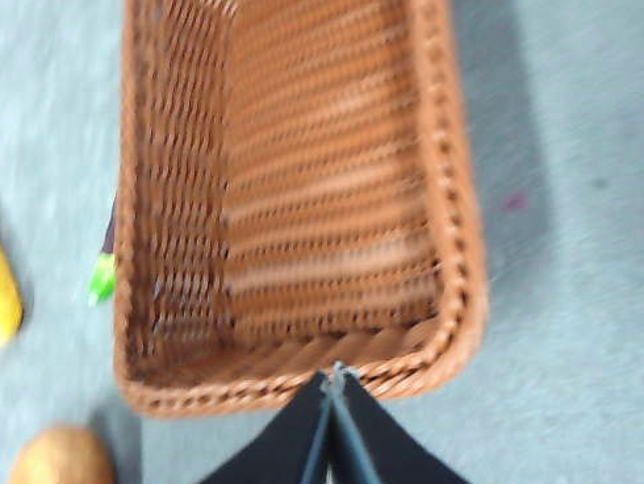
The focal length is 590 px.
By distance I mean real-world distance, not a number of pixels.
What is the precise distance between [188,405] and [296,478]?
0.610 ft

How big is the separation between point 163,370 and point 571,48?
248 millimetres

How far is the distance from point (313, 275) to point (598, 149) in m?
0.149

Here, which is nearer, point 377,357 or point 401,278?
point 377,357

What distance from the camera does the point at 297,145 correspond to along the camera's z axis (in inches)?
13.29

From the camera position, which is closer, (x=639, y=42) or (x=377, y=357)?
(x=377, y=357)

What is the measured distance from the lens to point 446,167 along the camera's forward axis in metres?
0.227

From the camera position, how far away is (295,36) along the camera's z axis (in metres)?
0.359

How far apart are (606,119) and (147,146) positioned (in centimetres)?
23.1

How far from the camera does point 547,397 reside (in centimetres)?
24.5

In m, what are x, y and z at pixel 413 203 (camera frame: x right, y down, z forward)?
(0.045, -0.019, 0.294)

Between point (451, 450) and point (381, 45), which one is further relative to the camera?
point (381, 45)

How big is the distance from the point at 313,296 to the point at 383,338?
0.054m

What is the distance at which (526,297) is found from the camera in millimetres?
259

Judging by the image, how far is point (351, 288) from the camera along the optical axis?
0.985ft

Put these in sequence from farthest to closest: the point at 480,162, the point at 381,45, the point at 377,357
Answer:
the point at 381,45 > the point at 480,162 > the point at 377,357

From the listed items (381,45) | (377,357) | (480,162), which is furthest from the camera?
(381,45)

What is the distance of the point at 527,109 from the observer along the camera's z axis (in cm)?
28.1

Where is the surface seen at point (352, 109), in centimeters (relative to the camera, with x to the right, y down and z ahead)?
(1.7, -7.2, 32.4)

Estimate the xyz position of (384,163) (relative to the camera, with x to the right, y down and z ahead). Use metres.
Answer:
(0.032, -0.040, 0.307)

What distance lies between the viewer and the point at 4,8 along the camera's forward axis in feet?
1.856

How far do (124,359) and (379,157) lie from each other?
0.161m

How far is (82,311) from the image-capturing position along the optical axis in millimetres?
408
